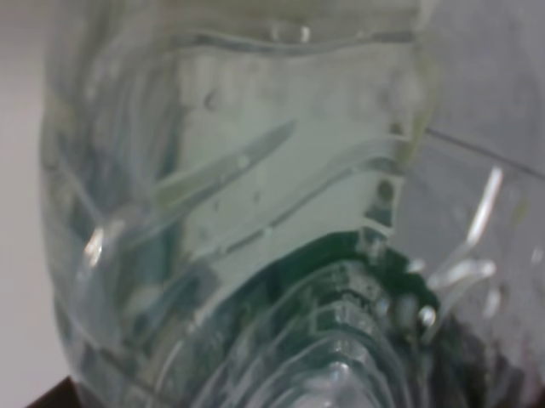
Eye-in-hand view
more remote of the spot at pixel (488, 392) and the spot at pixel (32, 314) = The spot at pixel (32, 314).
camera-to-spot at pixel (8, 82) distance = 20.0 centimeters.
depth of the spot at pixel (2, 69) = 19.8 centimeters.
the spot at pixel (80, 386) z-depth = 9.0 centimeters.
